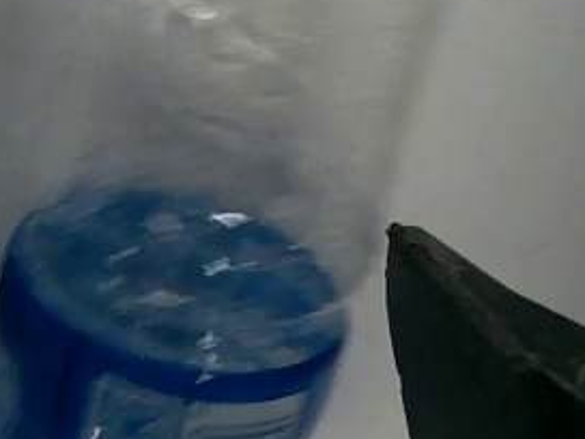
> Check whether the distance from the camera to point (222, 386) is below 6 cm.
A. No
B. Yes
A
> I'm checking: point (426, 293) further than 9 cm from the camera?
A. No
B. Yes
B
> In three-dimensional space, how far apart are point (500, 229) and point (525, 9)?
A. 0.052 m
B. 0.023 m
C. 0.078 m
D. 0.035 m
A
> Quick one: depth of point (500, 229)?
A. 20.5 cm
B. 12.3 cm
A
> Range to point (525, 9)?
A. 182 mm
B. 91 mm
A
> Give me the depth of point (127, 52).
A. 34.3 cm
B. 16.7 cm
B
